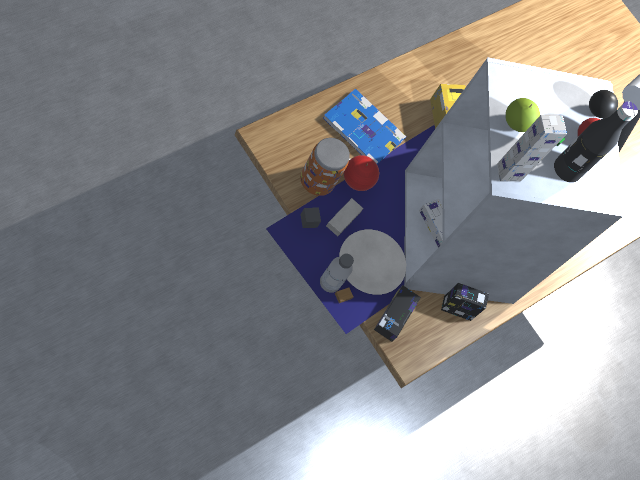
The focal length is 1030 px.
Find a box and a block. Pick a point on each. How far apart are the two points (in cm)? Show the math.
Box: at (397, 313), depth ≈ 230.0 cm
Block: at (344, 217), depth ≈ 237.8 cm
Offset across the image ≈ 24.6 cm
Depth offset = 237.8 − 230.0 = 7.8 cm
Straight-line distance = √(offset across the image² + depth offset²) = √(24.6² + 7.8²) = 25.8 cm
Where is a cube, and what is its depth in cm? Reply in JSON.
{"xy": [310, 218], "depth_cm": 234.2}
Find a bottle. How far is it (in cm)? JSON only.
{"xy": [337, 273], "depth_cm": 223.1}
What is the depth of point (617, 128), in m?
1.83
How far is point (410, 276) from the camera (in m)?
2.38
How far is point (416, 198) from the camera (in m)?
2.46
